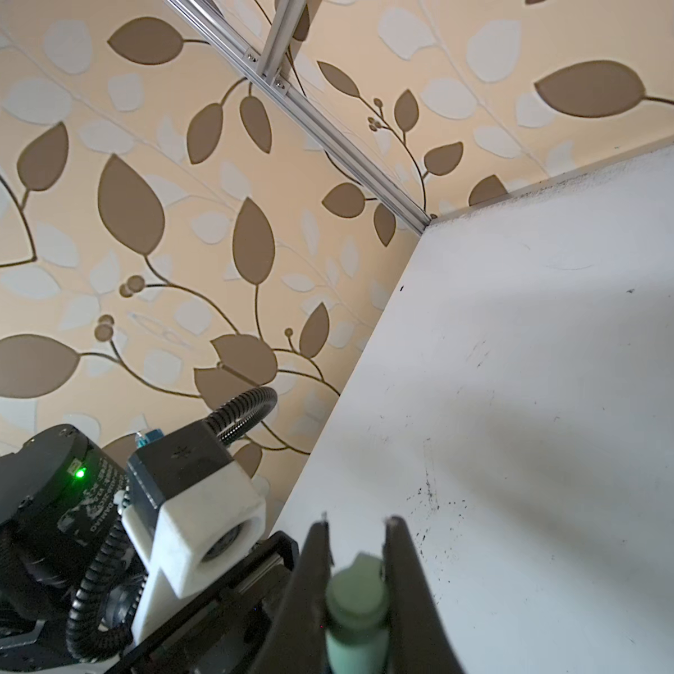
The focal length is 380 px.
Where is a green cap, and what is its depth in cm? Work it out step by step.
Pixel: (358, 600)
Edges: (325, 598), (386, 587)
Apparent size = sqrt((386 - 325)^2 + (598 - 587)^2) = 62 px
Actual size: about 1.2 cm
Depth = focal length * actual size / apparent size = 380 * 1.2 / 62 = 7.4 cm
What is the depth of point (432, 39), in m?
0.500
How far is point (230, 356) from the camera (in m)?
0.745
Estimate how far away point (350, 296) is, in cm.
84.9
